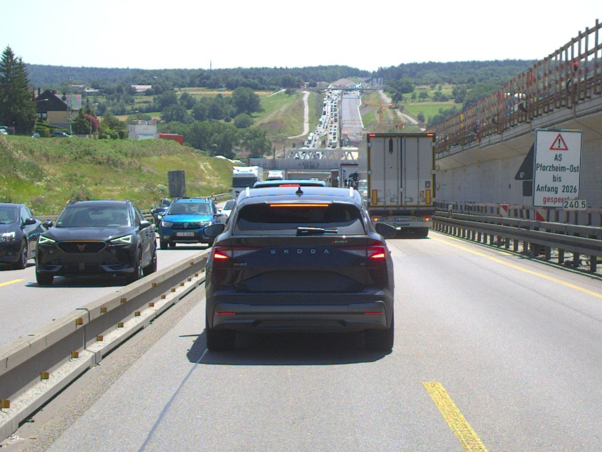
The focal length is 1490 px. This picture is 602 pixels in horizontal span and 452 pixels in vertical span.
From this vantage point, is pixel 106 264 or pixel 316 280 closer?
pixel 316 280

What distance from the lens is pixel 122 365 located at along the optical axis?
13.3m

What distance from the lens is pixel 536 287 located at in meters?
24.3

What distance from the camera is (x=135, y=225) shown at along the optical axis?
91.0 ft

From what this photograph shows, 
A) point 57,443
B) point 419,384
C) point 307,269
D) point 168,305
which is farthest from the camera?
point 168,305

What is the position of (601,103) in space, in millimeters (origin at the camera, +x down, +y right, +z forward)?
(-3637, 9013, 44568)

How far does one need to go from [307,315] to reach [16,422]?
4.31 metres

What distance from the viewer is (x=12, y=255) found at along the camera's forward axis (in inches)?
1296

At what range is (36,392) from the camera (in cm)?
1050

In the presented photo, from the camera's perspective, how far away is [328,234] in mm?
13358

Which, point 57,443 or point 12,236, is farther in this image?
point 12,236

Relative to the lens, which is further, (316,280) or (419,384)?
(316,280)

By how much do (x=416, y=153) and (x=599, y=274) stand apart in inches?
1113

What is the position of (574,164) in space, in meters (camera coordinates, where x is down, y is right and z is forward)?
(-1.55, 6.98, 37.96)

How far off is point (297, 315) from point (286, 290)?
0.83 feet

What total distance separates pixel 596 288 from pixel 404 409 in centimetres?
1415

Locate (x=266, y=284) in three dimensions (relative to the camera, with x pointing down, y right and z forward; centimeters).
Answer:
(52, -31, 1349)

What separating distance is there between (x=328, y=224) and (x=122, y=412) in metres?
3.59

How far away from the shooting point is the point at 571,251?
3400 cm

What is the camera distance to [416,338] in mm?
15836

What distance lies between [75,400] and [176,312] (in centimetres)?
835

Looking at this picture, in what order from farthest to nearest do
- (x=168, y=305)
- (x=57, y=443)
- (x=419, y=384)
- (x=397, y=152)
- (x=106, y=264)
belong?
(x=397, y=152) → (x=106, y=264) → (x=168, y=305) → (x=419, y=384) → (x=57, y=443)

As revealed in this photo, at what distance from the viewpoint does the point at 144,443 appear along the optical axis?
363 inches
